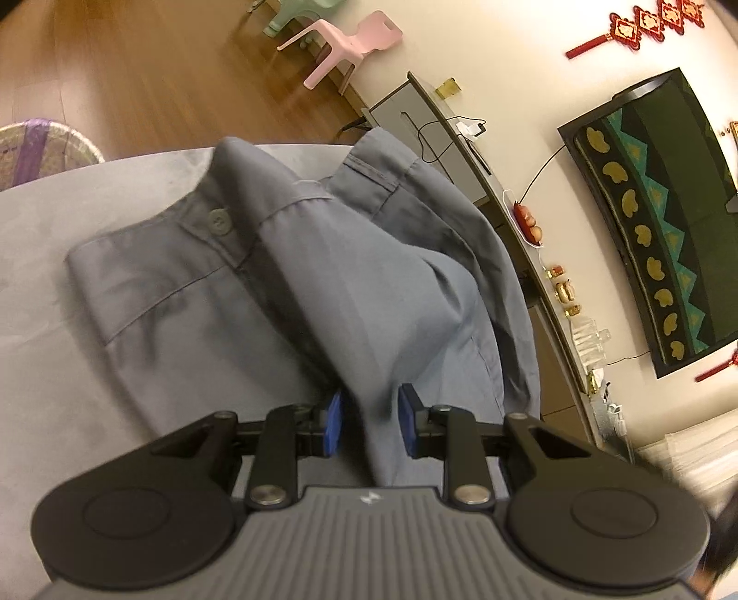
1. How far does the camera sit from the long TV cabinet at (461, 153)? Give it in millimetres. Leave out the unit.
1259
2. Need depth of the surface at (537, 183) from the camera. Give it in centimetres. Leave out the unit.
146
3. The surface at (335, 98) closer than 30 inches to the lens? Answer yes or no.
no
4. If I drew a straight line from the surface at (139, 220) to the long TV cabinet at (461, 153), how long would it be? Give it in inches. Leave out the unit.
53
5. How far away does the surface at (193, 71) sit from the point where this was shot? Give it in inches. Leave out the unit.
34
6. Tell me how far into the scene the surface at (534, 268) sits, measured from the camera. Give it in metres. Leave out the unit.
1.36
